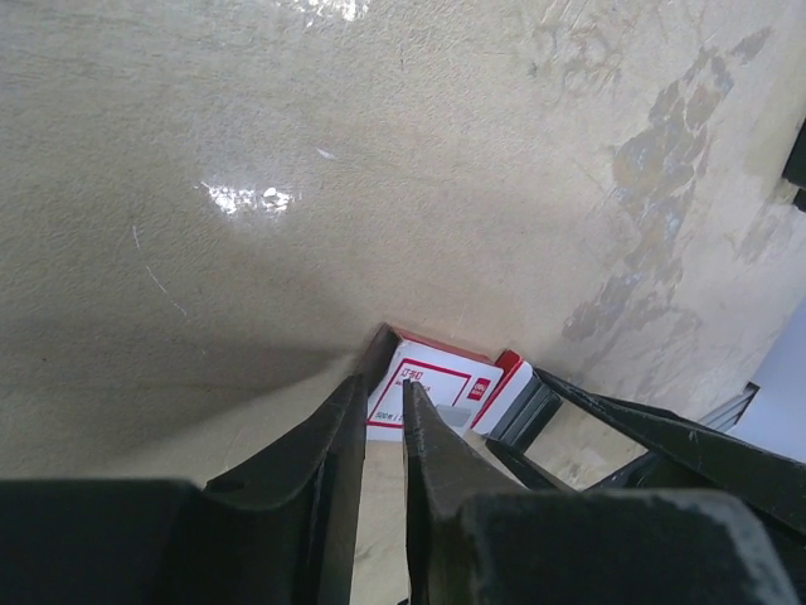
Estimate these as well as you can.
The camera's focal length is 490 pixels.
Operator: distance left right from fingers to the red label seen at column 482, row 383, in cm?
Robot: 3.8 cm to the right, approximately.
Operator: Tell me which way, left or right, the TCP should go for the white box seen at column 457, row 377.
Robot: That's right.
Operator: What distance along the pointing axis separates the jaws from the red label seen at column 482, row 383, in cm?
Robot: About 2.9 cm, forward only.
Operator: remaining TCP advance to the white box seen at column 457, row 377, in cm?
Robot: About 2.3 cm, forward only.
